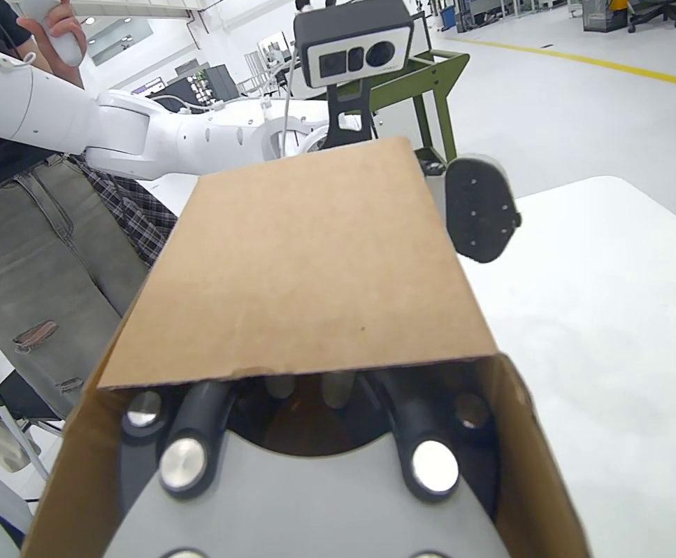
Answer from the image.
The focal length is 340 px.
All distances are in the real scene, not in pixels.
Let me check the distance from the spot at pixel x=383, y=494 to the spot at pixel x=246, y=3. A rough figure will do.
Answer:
approximately 606 centimetres
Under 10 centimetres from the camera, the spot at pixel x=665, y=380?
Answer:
no
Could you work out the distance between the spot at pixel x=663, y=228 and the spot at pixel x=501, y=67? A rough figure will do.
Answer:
approximately 315 centimetres
